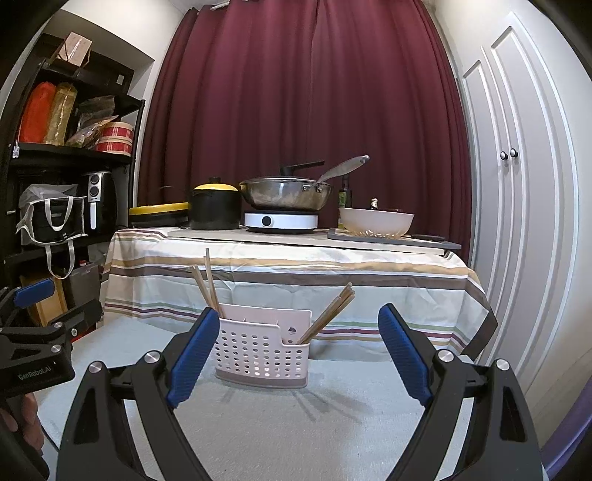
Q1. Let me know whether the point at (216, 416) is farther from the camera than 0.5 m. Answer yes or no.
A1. no

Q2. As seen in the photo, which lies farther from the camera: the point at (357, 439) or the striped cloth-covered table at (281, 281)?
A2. the striped cloth-covered table at (281, 281)

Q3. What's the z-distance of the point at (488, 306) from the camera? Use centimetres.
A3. approx. 43 cm

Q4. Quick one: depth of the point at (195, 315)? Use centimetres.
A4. approx. 62 cm

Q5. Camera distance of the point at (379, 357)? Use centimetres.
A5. approx. 54 cm

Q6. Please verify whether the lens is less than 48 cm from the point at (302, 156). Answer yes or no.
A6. no

